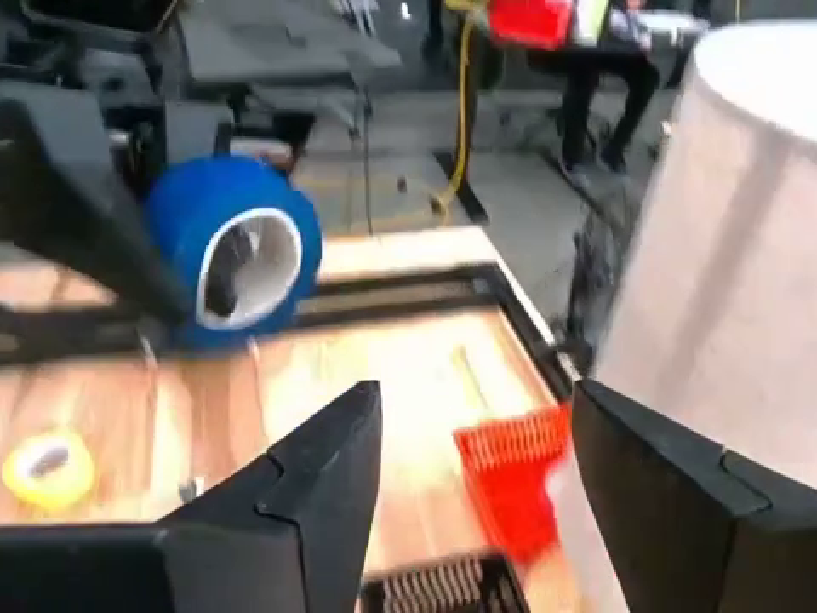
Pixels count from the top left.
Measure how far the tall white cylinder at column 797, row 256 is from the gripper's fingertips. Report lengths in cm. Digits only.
9.5

